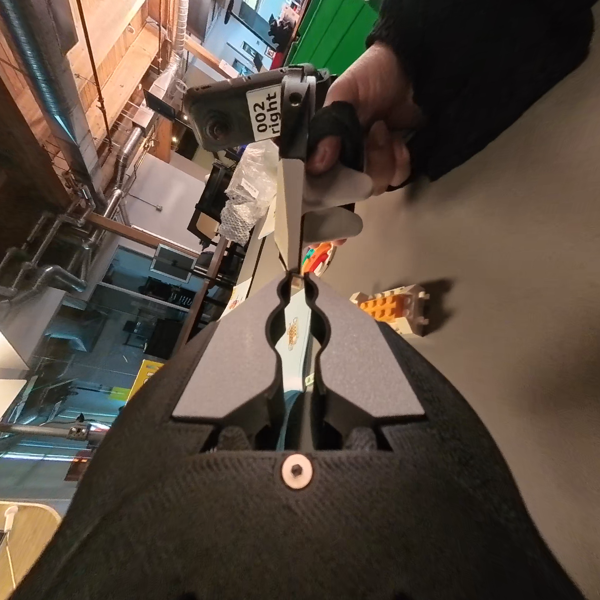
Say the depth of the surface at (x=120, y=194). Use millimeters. Roughly 4852 millimeters from the viewpoint.
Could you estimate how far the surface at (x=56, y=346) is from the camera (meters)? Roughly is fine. That's 4.58 meters.
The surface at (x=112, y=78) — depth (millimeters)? 4777 millimeters.
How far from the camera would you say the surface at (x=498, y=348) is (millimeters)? The depth is 116 millimeters.
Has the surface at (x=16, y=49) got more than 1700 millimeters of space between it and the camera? Yes
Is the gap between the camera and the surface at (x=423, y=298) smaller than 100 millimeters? No
